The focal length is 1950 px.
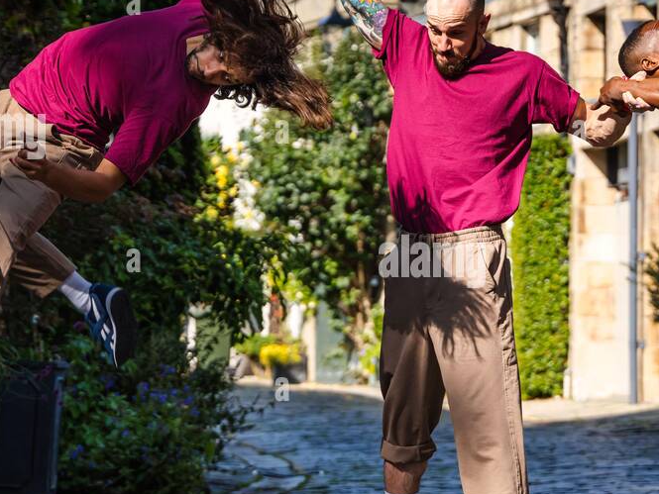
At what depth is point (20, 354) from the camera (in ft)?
37.4

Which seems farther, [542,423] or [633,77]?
[542,423]

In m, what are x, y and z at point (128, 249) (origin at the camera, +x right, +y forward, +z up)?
(-1.32, 12.92, -0.02)

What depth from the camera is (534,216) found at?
30.8 metres

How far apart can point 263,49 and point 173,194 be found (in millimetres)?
8609

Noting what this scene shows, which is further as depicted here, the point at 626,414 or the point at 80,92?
the point at 626,414

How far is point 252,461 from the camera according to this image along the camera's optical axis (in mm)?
16696

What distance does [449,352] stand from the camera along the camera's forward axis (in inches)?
270

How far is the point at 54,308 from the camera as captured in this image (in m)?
12.3

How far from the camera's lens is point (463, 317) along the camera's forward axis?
268 inches

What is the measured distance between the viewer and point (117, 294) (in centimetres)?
639

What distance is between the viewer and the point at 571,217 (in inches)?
1201

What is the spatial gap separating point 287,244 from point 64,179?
9.08 metres

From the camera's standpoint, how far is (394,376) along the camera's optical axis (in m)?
6.97

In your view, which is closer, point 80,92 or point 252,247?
point 80,92

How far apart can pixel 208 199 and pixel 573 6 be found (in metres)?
16.6

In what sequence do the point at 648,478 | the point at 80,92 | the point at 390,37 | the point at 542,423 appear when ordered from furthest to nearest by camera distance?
1. the point at 542,423
2. the point at 648,478
3. the point at 390,37
4. the point at 80,92

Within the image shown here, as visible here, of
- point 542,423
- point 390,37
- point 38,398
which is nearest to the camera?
point 390,37

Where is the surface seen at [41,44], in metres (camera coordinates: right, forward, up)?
(-1.77, 12.15, 1.25)

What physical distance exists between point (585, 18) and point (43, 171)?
25.3 m

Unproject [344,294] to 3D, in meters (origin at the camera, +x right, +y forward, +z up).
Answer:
(0.27, 35.06, -0.85)

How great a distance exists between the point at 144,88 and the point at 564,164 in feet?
83.0

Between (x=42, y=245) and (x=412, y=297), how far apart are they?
133 centimetres
